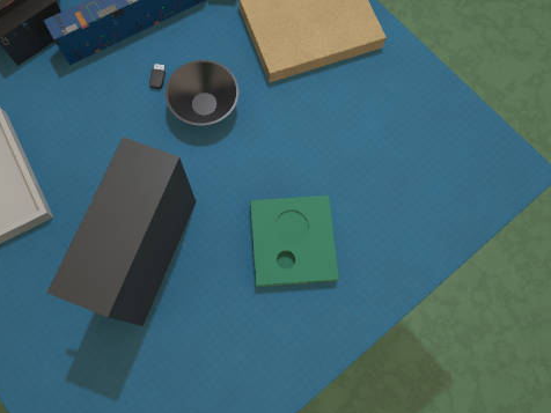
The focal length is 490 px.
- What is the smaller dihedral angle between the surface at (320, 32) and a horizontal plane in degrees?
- 0 deg
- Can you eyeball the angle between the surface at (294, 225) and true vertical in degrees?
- 90 deg
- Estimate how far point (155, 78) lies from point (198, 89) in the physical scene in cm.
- 6.1 centimeters
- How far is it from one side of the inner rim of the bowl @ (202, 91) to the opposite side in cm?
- 8.9 centimeters
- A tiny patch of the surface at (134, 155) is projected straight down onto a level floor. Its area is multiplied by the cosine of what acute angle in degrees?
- 0 deg
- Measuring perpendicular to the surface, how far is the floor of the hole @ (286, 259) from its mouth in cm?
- 1.2 centimeters
